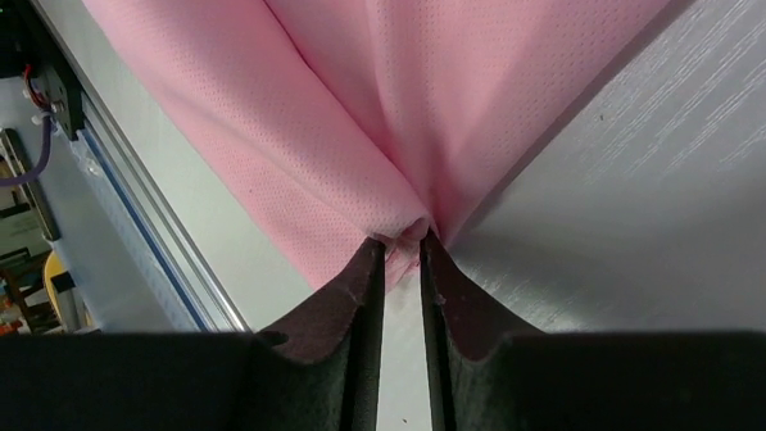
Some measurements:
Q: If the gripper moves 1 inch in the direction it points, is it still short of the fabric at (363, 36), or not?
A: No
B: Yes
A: B
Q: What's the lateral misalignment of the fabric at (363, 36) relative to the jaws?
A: 0.4 inches left
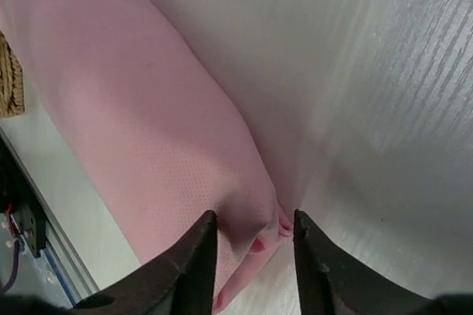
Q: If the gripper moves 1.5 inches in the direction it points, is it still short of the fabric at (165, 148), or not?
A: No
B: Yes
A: A
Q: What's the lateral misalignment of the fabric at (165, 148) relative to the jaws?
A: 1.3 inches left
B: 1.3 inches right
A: A
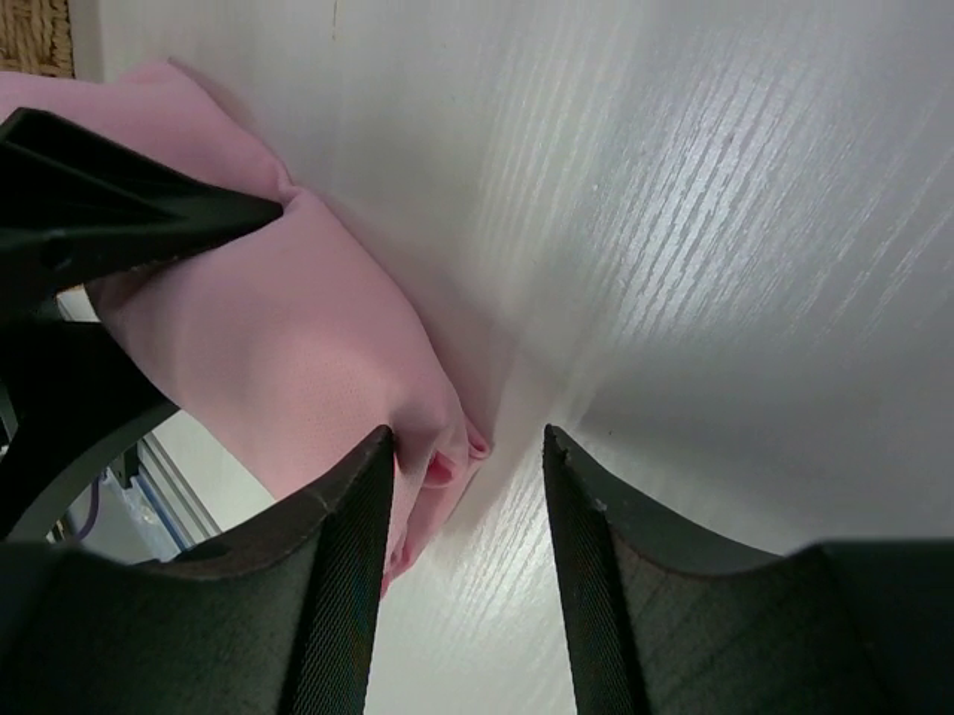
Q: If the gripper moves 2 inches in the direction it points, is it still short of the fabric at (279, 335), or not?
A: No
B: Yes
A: A
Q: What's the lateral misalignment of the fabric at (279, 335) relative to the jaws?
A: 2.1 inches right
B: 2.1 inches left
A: B
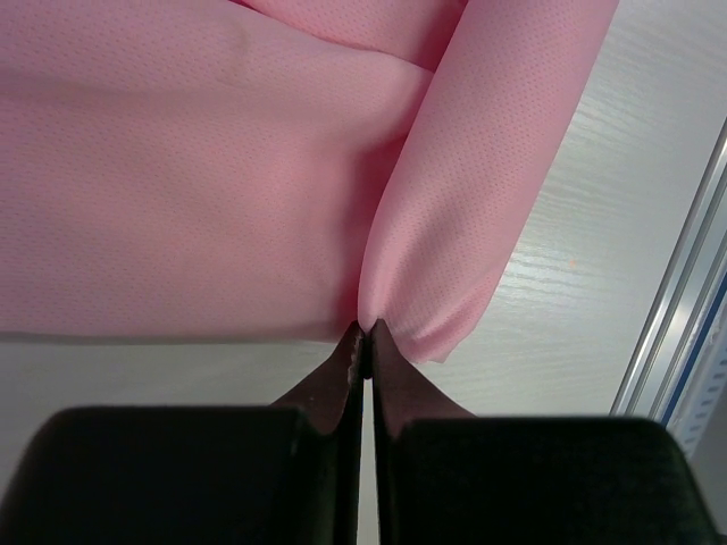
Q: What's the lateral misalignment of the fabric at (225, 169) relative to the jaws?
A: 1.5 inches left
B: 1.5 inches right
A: A
